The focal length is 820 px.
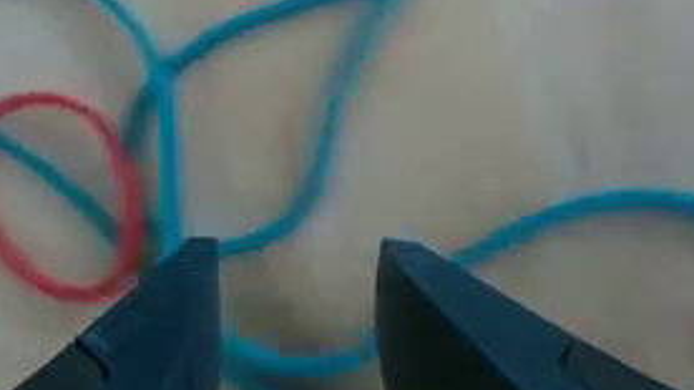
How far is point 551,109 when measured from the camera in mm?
120

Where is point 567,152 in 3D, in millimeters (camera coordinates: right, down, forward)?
(30, -6, 119)

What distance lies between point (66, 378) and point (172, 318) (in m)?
0.015

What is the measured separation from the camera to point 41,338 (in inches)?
4.85

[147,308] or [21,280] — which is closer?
[147,308]

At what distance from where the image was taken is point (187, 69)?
12.6 cm

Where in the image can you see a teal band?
[297,3]

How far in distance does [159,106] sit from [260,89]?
16mm

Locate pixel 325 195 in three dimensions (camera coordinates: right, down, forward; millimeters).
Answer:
(-4, 0, 122)

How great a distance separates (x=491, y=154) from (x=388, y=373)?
0.035 m

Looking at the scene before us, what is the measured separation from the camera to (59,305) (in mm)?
124

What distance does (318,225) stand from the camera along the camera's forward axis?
0.121 metres

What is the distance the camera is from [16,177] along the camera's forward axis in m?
0.127

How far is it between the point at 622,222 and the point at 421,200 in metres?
0.027

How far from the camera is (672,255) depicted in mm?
116

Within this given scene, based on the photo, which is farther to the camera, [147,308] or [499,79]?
[499,79]

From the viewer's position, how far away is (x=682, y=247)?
0.116 m
